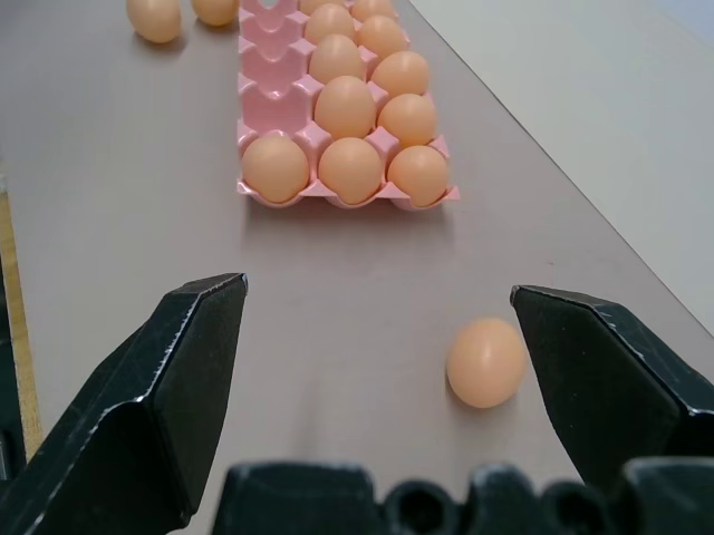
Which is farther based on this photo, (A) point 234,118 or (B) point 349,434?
(A) point 234,118

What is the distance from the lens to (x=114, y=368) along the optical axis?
0.200 ft

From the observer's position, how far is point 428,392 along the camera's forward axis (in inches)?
8.89

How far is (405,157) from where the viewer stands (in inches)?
10.72

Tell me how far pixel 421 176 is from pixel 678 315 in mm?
197

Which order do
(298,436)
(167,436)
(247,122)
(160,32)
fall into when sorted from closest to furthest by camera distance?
(167,436), (298,436), (247,122), (160,32)

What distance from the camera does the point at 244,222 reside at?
0.881 feet

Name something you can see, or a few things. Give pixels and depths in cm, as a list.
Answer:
- lone egg (486, 362): 21.2 cm

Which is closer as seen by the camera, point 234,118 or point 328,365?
point 328,365

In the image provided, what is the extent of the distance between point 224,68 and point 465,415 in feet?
1.033

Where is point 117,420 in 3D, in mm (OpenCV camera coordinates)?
(-30, 20, 56)

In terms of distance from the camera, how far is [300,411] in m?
0.210

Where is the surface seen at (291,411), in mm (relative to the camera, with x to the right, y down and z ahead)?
(-29, 69, 209)

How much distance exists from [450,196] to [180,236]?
0.546ft

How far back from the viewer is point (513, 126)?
0.384 meters

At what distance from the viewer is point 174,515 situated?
2.61 inches

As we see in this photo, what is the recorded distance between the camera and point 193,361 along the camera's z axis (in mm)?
68

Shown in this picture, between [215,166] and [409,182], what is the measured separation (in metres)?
0.128
